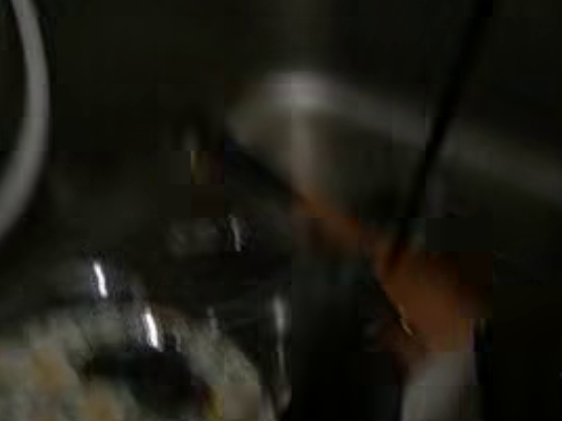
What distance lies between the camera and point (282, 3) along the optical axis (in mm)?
606

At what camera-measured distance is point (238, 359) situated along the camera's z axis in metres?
0.51

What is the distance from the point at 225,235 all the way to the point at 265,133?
0.10 m

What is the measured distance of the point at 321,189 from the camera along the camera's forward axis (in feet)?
2.08

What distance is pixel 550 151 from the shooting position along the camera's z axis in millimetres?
573

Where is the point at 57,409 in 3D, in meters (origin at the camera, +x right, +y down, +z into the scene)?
(-0.125, 0.113, 0.479)

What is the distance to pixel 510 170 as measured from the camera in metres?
0.59

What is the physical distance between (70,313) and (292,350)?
5.58 inches

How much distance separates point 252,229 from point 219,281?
0.05 metres

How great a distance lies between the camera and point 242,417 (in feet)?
1.56

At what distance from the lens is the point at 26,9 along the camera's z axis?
0.46m

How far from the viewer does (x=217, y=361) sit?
1.659 feet

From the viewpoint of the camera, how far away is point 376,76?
629 mm

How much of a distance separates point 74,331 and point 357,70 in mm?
280

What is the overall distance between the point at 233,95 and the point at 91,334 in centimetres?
20.9

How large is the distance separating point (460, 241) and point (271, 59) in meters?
0.20

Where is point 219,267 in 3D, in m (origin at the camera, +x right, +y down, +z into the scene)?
(-0.041, 0.039, 0.572)

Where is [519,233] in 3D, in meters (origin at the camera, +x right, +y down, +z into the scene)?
(0.166, 0.016, 0.566)
